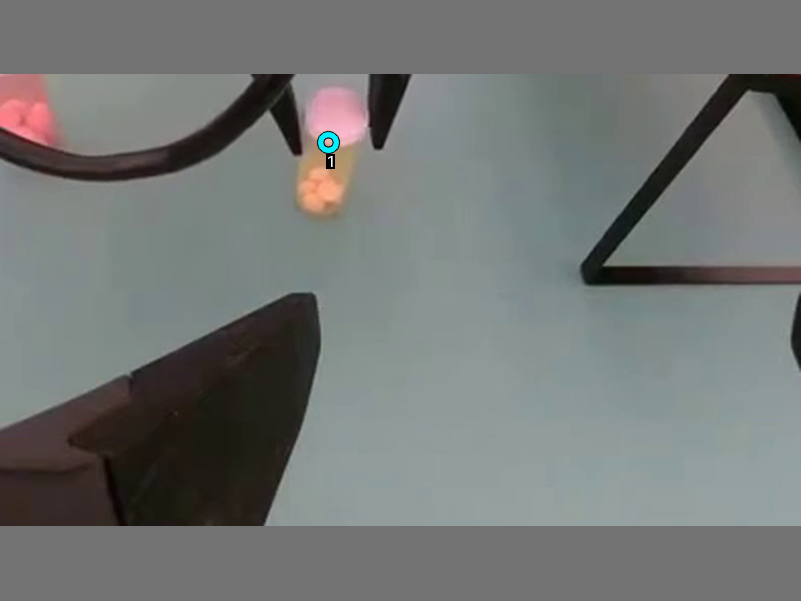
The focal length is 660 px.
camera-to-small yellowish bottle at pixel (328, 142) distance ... 0.268 m
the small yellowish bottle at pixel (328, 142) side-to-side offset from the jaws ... 0.078 m to the left
